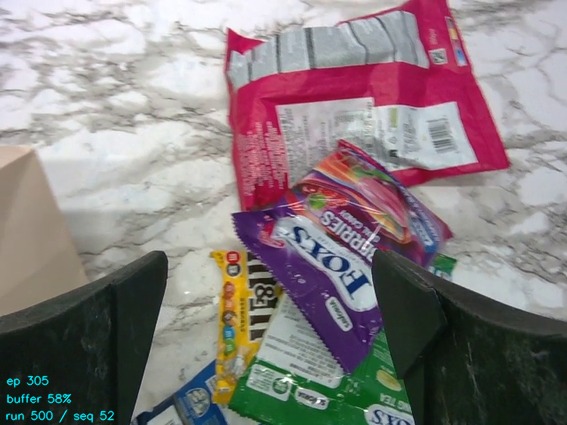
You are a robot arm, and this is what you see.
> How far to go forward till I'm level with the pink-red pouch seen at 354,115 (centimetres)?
19.3 cm more.
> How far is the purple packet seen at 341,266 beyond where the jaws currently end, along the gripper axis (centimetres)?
5.0 cm or so.
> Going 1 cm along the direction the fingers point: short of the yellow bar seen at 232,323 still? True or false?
True.
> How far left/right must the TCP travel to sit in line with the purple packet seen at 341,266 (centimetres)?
4.8 cm right, approximately.
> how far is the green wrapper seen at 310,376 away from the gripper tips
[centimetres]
Looks like 12.3 cm.
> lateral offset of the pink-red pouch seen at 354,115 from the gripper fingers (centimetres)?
Probably 7.4 cm right.
